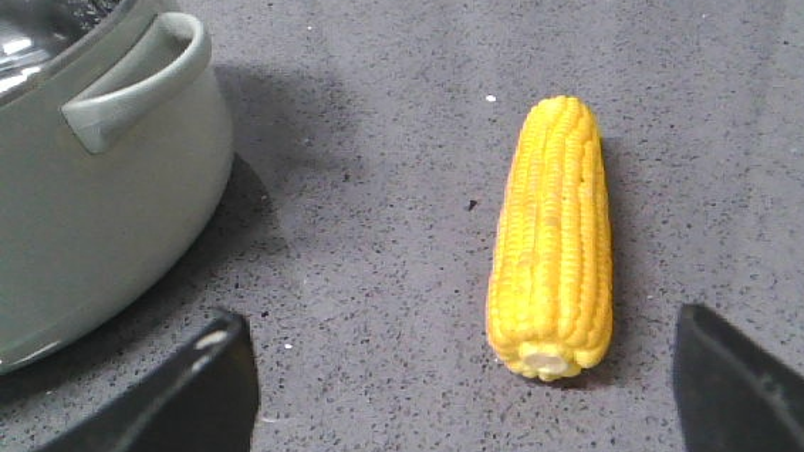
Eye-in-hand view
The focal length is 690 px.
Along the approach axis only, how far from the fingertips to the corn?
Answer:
142 mm.
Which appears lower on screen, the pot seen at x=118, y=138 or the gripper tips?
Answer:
The gripper tips.
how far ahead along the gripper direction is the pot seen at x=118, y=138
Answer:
183 mm.
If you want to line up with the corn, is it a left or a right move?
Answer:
Right.
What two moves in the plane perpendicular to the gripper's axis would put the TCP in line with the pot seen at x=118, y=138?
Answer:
Left 141 mm, then down 21 mm.
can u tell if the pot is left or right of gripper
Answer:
Left.
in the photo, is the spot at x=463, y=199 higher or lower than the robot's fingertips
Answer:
Higher.
